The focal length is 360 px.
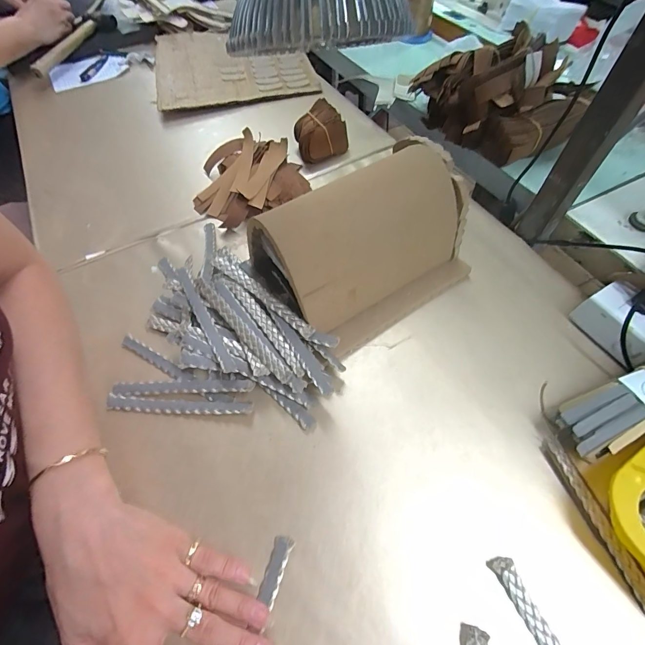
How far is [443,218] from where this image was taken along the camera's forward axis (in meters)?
0.368

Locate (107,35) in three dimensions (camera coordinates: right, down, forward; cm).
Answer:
(-42.7, -56.9, 71.2)

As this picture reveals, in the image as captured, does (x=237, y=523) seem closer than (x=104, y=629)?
No

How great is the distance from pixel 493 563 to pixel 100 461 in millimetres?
302

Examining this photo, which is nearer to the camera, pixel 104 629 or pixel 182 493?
pixel 104 629

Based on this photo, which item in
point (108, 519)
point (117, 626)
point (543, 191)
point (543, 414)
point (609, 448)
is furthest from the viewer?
point (543, 191)

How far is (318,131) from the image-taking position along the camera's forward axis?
1.630ft

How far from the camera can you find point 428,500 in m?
0.287

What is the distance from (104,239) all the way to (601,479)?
1.913ft

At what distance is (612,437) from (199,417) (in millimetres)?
341

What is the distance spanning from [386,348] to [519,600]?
21.5 centimetres

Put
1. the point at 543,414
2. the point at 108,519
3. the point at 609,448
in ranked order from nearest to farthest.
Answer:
the point at 108,519
the point at 609,448
the point at 543,414

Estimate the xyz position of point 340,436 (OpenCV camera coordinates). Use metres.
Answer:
(0.016, 0.102, 0.321)

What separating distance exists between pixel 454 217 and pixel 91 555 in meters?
0.406

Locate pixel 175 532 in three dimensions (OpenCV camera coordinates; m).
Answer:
(-0.107, 0.152, 0.261)

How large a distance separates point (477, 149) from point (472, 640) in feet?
1.652

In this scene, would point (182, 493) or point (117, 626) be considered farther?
point (182, 493)

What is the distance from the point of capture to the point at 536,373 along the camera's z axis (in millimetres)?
346

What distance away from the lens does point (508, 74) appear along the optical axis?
42.1 centimetres

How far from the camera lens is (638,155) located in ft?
1.474

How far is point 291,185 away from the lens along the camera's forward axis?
469mm

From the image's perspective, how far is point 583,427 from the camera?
0.285 m

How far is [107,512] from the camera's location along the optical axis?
250mm
